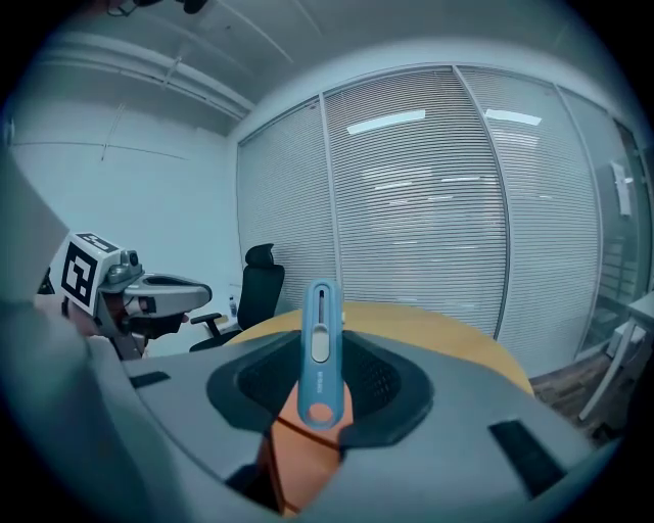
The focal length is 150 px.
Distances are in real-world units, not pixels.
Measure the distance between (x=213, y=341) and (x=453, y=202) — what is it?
6.063 feet

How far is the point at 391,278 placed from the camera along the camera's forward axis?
3.032 feet

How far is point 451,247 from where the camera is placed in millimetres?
750

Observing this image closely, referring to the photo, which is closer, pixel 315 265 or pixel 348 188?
pixel 348 188

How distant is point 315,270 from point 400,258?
612 mm

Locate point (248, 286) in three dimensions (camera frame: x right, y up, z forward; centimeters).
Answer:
(-64.1, -23.5, 117.4)

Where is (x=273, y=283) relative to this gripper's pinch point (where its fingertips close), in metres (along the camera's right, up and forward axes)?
(-0.365, -0.124, 0.923)

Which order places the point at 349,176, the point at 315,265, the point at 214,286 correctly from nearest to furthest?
the point at 349,176, the point at 315,265, the point at 214,286

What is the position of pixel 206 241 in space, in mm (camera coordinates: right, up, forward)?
(-1298, 177, 1416)

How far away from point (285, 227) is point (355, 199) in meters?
0.612

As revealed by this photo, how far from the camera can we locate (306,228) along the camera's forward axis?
3.812ft

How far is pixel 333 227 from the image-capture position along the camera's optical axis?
1.046m

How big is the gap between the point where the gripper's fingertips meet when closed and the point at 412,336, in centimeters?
56.9

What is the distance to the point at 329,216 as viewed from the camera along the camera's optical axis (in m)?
1.069

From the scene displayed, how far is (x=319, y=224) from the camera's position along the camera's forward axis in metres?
1.109

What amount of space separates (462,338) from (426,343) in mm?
148

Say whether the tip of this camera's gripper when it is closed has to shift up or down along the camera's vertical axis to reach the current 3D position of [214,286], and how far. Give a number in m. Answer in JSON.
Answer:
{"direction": "down", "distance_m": 0.264}

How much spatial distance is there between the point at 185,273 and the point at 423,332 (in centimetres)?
191.2

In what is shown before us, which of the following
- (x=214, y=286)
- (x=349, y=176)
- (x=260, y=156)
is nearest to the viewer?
(x=349, y=176)

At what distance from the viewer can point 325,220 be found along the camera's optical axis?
1.085 metres

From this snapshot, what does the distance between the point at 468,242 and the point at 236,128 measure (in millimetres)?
2593

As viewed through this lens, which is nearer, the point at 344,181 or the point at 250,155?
the point at 344,181

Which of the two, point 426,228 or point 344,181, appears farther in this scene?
point 344,181

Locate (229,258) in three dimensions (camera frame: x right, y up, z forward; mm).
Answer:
(-1149, -12, 1639)

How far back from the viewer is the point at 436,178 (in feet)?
2.405

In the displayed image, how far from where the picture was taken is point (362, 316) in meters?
0.728

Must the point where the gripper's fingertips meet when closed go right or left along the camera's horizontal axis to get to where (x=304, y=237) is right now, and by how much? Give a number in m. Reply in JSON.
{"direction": "left", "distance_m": 0.172}
